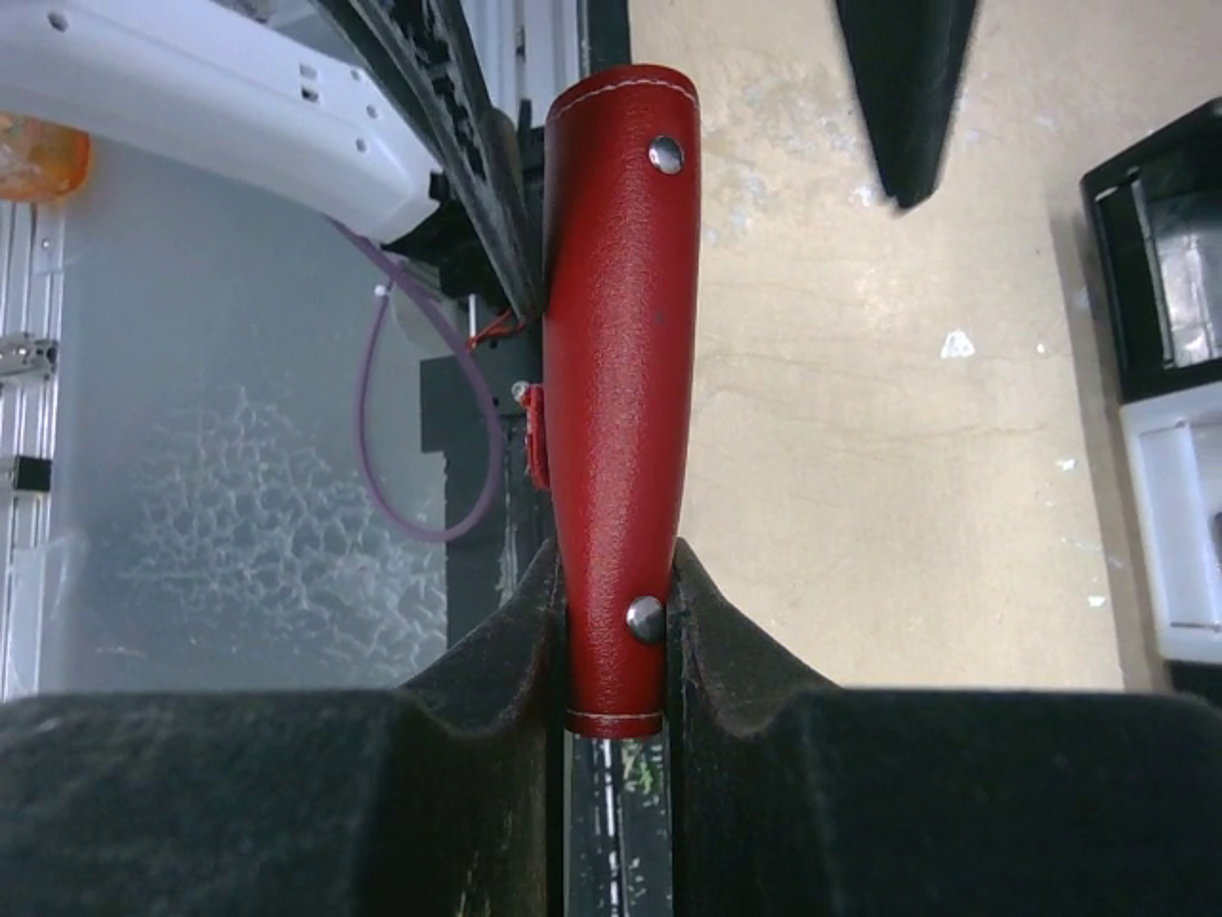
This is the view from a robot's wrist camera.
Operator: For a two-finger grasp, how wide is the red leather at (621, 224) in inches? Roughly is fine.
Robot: 1 in.
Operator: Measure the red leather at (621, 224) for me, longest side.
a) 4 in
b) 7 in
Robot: a
